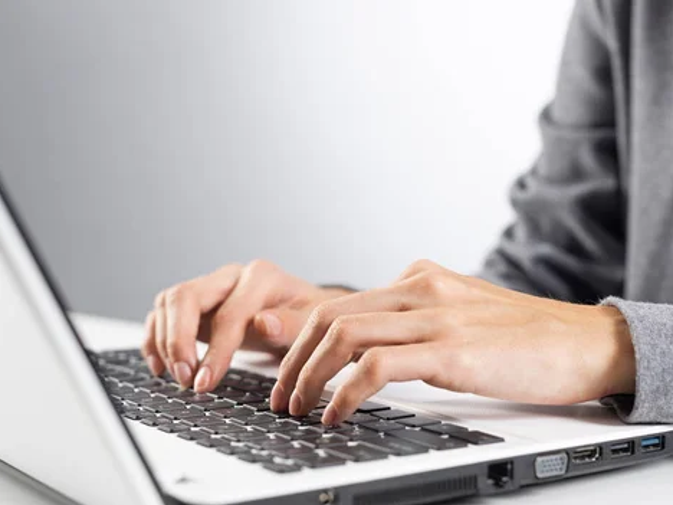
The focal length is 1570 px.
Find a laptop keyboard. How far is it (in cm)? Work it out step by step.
Location: (263, 428)
Opposite edges: (105, 387), (502, 439)
Apparent size = √((502 - 105)² + (439 - 387)²) = 400 px
True size ≈ 19.5 cm
Depth = focal length × true size / apparent size = 1570 × 19.5 / 400 = 76.5 cm
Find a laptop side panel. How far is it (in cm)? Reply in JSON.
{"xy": [429, 487], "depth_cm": 69.0}
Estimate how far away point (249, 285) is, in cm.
100.7
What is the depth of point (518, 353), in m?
0.78
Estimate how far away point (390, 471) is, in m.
0.67
